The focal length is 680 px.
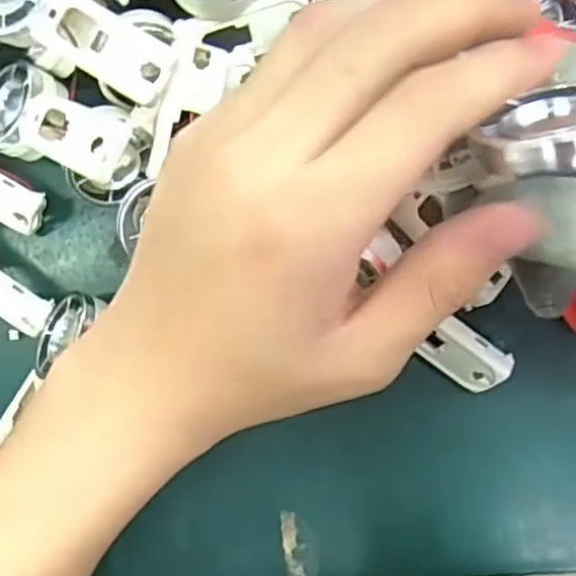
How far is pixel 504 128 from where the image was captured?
171 mm

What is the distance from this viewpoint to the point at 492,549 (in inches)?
11.49

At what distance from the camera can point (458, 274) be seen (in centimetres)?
17.1

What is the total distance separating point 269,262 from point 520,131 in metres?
0.07

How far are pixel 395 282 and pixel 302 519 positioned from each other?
16.1cm

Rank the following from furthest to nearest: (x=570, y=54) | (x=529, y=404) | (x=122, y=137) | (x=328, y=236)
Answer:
1. (x=529, y=404)
2. (x=122, y=137)
3. (x=570, y=54)
4. (x=328, y=236)

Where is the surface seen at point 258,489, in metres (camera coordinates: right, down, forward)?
(-0.013, 0.087, 0.298)

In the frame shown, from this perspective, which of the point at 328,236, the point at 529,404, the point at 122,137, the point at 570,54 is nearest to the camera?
the point at 328,236

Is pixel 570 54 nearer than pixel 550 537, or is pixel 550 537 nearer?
pixel 570 54

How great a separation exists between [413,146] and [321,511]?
0.19m

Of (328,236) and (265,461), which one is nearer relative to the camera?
(328,236)

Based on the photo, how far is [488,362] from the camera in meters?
0.27

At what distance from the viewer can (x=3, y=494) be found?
8.61 inches

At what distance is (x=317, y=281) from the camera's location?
16.4 cm

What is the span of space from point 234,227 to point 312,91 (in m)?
0.04

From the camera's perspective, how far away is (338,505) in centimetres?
29.6

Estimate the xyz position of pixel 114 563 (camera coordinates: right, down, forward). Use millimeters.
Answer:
(-79, 125, 310)

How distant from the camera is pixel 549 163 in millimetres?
162

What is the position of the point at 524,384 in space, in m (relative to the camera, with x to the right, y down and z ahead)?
(0.096, 0.039, 0.285)

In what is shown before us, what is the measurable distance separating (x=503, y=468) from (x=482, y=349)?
55 mm

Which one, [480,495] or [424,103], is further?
[480,495]

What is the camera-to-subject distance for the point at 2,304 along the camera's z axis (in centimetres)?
29.0

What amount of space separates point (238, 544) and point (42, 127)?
0.653 feet
